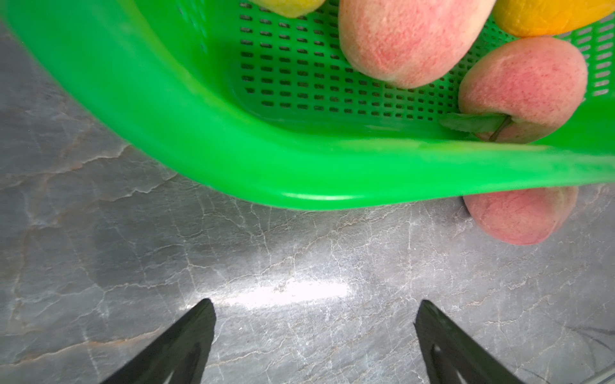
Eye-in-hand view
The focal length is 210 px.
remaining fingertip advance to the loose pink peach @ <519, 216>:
7.3 centimeters.
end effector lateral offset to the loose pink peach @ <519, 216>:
15.6 centimeters to the right.
